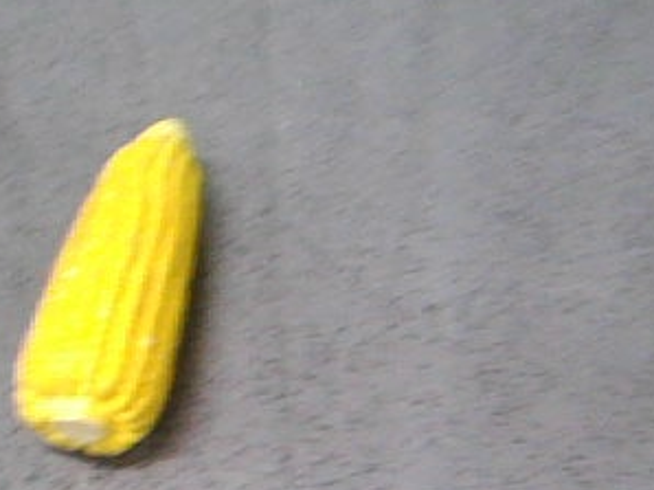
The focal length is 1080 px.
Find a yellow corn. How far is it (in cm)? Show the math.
Position in the image: (93, 372)
Edge pixels: (56, 263), (185, 306)
Span in pixels = √((185 − 56)² + (306 − 263)²) = 136 px
True span ≈ 4.9 cm
Distance from the camera = focal length × true span / span in pixels = 1080 × 4.9 / 136 = 38.9 cm
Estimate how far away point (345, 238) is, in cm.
47.0
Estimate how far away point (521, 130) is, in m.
0.528
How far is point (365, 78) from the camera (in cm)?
56.1
